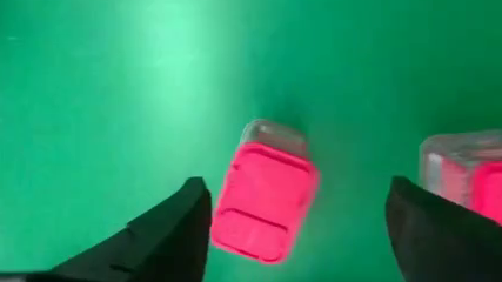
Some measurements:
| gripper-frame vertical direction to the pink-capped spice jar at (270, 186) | Down. |
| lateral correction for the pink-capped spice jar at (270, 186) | Left: 0.6 cm. |
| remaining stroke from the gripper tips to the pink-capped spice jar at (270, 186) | 8.6 cm. |
